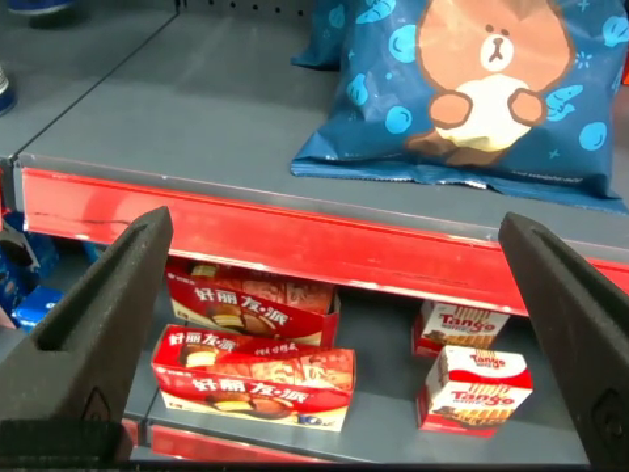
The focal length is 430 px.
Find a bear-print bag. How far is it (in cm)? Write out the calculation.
Pixel: (477, 91)
Edge pixels: (336, 99), (611, 106)
Apparent size = √((611 − 336)² + (106 − 99)²) = 275 px
Physical size ≈ 16.6 cm
Distance from the camera = focal length × physical size ÷ apparent size = 430 × 16.6 ÷ 275 = 26.0 cm
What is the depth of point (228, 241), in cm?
26.8
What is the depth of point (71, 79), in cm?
35.0
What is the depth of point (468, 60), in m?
0.24
